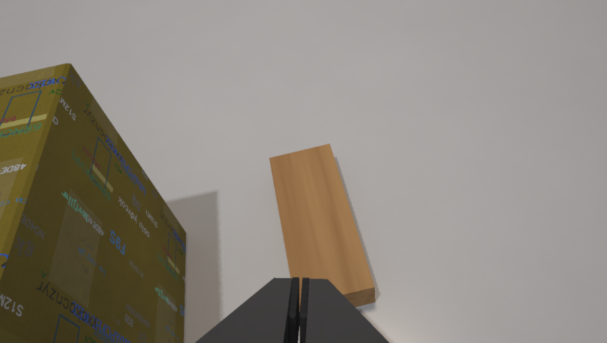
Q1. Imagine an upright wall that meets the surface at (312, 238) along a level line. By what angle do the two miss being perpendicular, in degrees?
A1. 0

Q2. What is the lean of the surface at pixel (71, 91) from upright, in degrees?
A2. 0

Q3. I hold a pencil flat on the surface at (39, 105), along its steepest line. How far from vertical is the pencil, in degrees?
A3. 90

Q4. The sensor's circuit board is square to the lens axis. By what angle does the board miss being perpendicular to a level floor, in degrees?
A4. 50

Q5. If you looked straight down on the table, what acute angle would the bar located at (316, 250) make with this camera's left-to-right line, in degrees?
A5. 80

